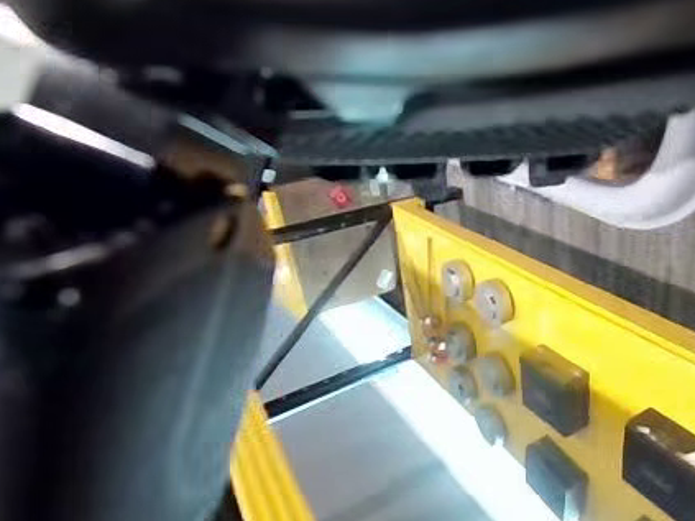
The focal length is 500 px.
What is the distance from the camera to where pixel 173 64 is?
0.171 ft

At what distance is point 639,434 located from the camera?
615 millimetres

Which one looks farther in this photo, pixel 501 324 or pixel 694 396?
pixel 501 324

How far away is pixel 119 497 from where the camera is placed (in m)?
0.04

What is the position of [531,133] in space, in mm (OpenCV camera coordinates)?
(24, -16, 62)

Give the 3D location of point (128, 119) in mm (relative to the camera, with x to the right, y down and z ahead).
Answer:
(-21, -14, 51)

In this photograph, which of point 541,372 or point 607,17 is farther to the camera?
point 541,372

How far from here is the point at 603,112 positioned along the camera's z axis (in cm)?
5.8

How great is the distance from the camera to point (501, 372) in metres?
0.91

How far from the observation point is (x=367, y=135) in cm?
6.2

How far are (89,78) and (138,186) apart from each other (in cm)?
1.3

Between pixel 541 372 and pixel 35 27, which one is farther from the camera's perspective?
pixel 541 372

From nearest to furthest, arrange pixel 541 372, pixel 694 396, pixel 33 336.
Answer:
pixel 33 336
pixel 694 396
pixel 541 372

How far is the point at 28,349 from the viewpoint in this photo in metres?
0.04

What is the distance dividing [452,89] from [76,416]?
0.156 ft

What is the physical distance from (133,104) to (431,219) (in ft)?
3.33

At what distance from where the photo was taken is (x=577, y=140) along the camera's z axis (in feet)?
0.21

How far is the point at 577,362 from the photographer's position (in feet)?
2.39

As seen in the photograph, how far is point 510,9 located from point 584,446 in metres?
0.86

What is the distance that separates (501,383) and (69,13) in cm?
96.1

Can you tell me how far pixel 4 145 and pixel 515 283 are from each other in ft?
2.75

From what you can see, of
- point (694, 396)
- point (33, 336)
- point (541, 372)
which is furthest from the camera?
point (541, 372)

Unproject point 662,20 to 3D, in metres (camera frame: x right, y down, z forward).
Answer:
(0.032, -0.025, 0.048)
